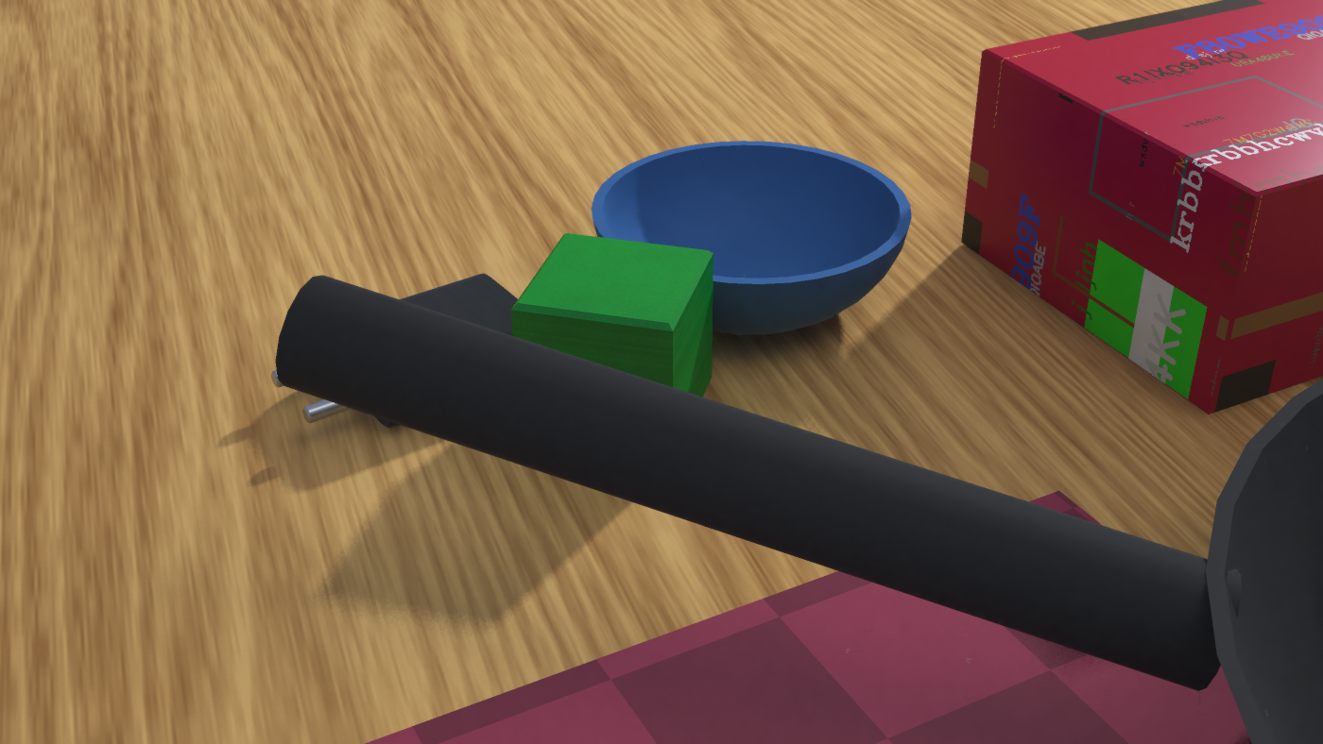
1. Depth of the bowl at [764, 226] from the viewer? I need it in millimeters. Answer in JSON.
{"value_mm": 456}
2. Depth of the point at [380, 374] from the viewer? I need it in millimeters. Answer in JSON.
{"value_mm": 280}
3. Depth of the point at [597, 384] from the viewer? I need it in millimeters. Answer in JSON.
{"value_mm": 277}
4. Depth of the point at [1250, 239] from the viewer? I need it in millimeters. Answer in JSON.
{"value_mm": 359}
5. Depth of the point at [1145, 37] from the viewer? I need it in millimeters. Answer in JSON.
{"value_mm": 436}
